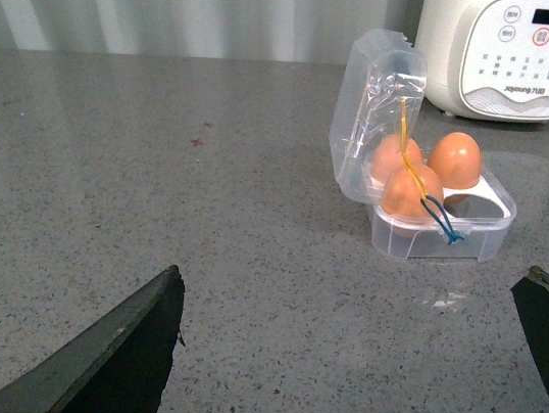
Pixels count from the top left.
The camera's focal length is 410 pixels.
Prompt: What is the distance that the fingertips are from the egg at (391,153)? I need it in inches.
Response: 6.6 in.

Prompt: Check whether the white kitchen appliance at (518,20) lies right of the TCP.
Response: Yep.

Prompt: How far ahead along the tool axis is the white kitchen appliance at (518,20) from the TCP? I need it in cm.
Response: 37.6 cm.

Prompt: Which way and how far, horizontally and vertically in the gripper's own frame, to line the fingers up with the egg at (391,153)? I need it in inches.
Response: 1.6 in right; 1.4 in down.

